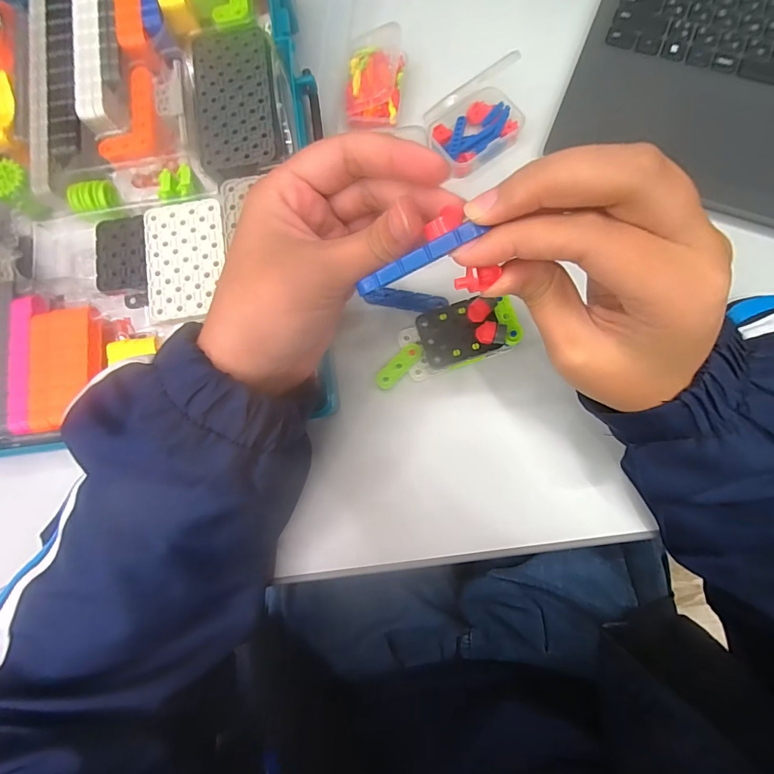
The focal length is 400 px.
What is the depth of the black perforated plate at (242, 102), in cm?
26.7
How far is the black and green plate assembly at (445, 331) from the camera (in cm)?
26.4
